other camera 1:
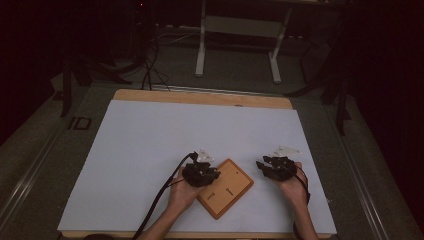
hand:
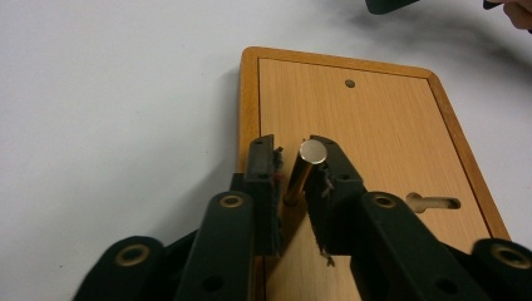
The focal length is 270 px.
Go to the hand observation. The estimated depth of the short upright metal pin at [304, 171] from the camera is 3.4 in.
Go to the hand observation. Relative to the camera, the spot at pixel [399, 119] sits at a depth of 5.7 in.
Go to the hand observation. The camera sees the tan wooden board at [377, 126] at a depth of 5.2 in.
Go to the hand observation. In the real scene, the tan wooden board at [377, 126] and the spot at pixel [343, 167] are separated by 2.4 in, point to point.
